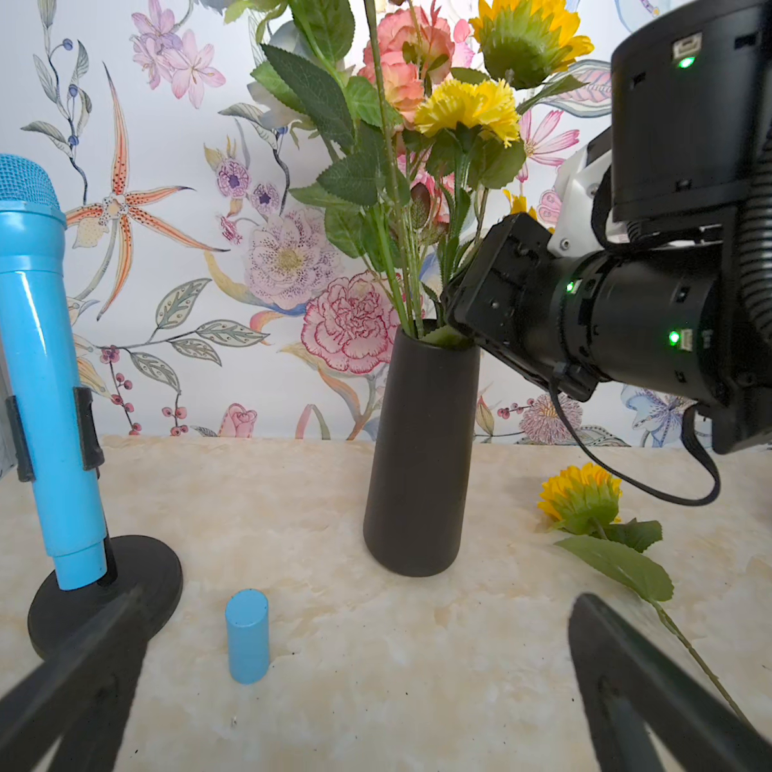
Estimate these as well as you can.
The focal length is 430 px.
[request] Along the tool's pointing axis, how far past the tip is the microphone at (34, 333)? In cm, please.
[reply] About 16.5 centimeters.
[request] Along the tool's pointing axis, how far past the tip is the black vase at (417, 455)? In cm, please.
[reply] About 22.7 centimeters.
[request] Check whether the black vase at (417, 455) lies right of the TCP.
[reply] Yes.
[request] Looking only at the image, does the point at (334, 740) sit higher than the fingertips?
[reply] No.
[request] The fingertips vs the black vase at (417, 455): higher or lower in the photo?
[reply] Lower.
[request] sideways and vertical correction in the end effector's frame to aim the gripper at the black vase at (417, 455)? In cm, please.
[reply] Right 4.8 centimeters / down 12.6 centimeters.
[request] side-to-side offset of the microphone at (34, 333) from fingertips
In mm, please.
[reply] Left 183 millimeters.
